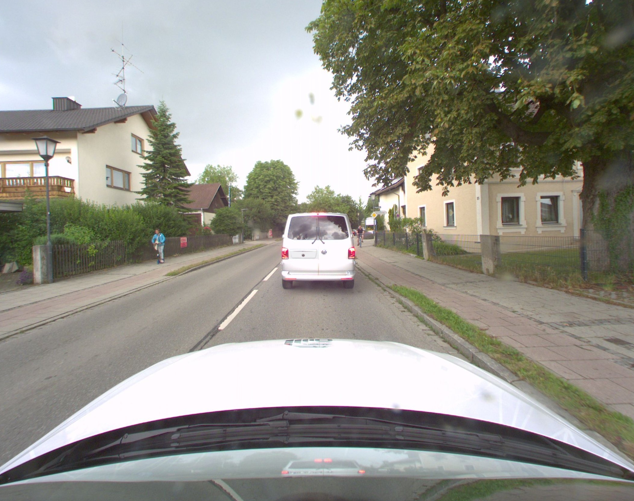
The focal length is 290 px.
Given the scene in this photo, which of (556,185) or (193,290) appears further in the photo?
(556,185)

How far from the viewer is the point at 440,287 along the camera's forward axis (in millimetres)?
7169

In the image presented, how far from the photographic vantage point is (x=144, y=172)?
20967 millimetres

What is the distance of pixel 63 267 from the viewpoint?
9096 millimetres

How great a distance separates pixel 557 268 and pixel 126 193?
2217 cm

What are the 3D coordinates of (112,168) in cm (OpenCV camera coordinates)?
(-1292, -510, 1759)

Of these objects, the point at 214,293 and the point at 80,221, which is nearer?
the point at 214,293

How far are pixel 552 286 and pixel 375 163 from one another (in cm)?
534

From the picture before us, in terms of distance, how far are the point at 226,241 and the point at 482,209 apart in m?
20.0

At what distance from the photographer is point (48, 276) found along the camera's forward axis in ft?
27.2

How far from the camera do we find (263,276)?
9922mm

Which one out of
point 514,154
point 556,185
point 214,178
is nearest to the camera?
point 514,154

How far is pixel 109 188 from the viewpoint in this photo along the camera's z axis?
17.2m

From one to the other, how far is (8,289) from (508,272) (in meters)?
13.3

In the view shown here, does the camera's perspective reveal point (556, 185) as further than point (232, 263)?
Yes

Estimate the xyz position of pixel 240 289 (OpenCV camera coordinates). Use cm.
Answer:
(-201, 98, 767)

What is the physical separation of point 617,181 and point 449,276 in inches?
161

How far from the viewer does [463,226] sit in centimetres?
1609

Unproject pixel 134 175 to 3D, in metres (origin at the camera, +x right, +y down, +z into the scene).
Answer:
(-12.85, -5.16, 19.67)

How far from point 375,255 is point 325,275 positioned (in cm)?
944

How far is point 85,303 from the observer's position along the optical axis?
6.21m

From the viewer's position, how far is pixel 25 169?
50.8 feet

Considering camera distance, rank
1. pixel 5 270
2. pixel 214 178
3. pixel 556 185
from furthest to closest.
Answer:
pixel 214 178, pixel 556 185, pixel 5 270
